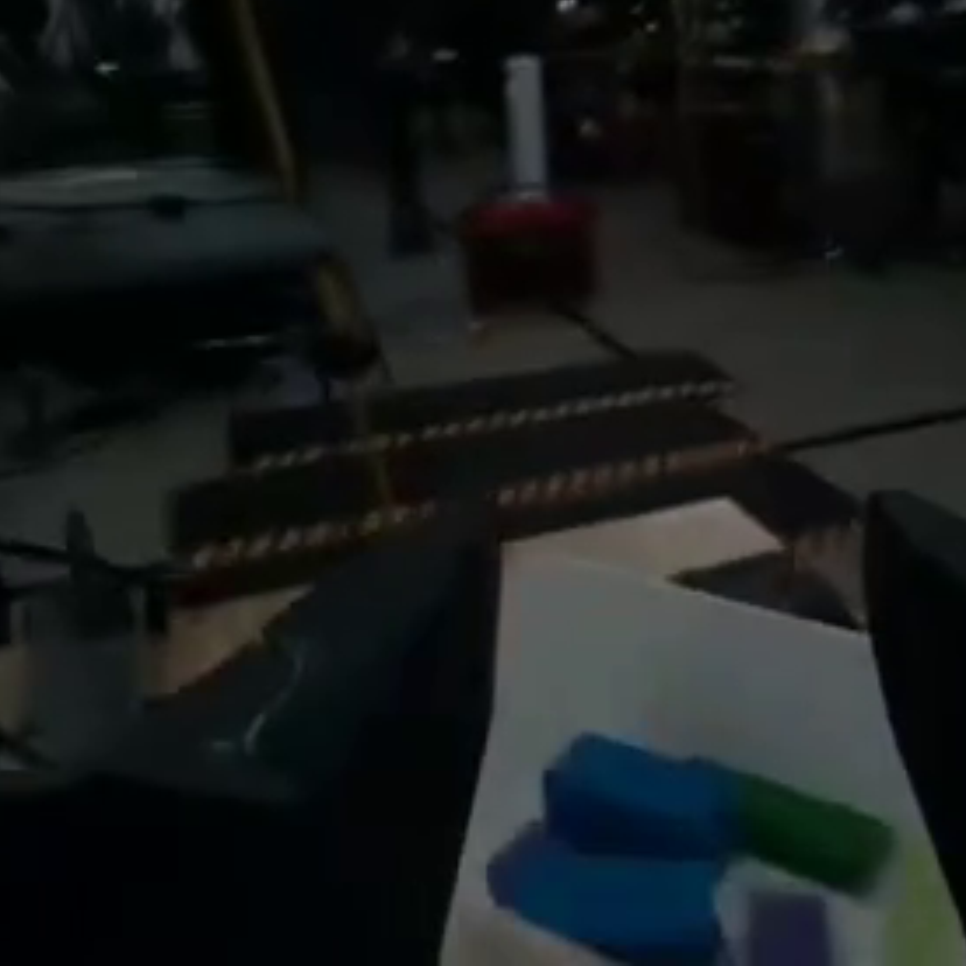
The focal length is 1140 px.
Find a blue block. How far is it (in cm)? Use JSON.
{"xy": [635, 803], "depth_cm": 37.1}
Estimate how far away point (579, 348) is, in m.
3.686
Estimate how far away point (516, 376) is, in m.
3.421
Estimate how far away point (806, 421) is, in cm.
298.1
